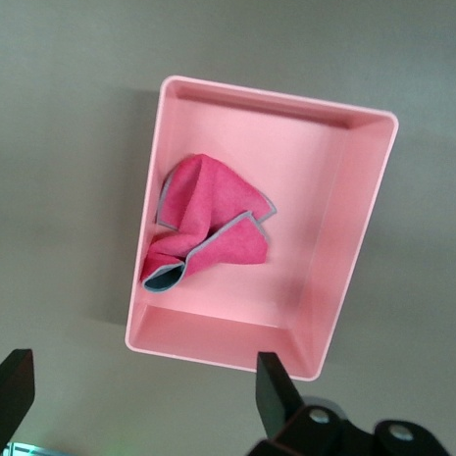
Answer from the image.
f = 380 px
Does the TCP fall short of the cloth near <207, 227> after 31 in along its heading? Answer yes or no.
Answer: No
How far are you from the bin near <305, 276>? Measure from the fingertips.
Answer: 41.5 cm
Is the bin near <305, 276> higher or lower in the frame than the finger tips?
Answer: Higher
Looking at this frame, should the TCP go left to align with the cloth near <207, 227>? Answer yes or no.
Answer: No
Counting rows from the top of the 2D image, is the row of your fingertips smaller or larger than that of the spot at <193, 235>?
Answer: Larger
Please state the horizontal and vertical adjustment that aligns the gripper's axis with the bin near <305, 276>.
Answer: Right by 19.8 cm / down by 5.8 cm
